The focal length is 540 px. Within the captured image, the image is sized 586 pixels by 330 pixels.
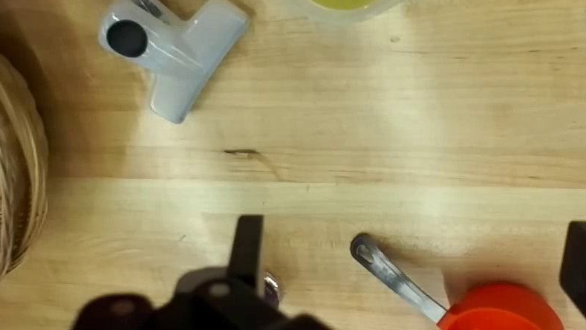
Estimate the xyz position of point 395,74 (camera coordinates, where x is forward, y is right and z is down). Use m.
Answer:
(0.313, 0.059, -0.052)

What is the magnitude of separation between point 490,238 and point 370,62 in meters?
0.134

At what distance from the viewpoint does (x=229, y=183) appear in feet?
1.250

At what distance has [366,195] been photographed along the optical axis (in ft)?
1.154

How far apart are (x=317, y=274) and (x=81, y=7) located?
23.8cm

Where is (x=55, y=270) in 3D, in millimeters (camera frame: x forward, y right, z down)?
(476, -204, 91)

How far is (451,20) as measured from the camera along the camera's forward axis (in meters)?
0.292

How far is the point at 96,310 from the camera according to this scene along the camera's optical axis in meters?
0.107

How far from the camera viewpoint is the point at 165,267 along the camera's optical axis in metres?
0.435

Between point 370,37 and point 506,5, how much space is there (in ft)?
0.239

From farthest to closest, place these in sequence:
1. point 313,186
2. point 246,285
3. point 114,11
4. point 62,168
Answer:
1. point 62,168
2. point 313,186
3. point 114,11
4. point 246,285

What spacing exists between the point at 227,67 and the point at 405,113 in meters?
0.114

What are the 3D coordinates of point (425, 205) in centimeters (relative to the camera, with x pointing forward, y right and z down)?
(34.2, 8.4, 2.6)

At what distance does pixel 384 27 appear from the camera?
0.999ft

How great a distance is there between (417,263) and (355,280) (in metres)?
0.048

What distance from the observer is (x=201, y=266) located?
422mm

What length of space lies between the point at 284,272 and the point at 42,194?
0.173m

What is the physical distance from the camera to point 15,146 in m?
0.345

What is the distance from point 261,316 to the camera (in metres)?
0.105

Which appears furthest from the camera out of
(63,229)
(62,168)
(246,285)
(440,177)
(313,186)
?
(63,229)

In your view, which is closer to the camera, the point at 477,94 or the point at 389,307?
the point at 477,94

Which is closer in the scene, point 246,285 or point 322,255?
point 246,285

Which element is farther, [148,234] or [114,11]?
[148,234]
